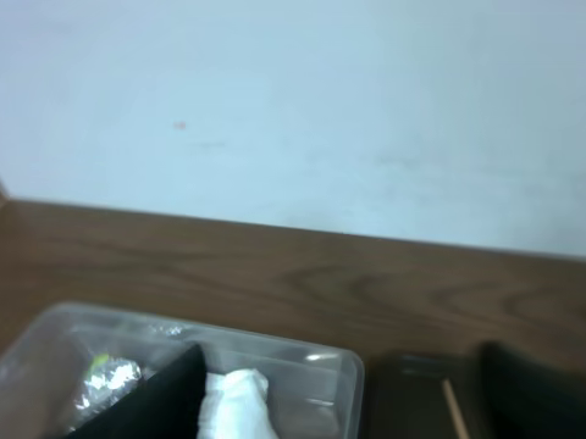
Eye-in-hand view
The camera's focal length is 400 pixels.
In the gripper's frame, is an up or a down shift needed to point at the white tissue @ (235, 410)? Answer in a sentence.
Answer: To aim directly at the white tissue @ (235, 410), the end effector must shift, in its own frame, down.
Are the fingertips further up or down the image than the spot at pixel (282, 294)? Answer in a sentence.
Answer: In the image, the fingertips appear further down.
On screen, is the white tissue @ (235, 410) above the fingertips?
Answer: No.
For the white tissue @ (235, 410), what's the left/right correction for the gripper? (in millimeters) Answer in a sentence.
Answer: Laterally, the white tissue @ (235, 410) lies away from the gripper tips by 107 millimeters to the left.
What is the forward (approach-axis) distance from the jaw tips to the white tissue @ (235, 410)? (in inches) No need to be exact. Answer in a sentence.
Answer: The approach depth from the fingertips to the white tissue @ (235, 410) is about 8 inches.
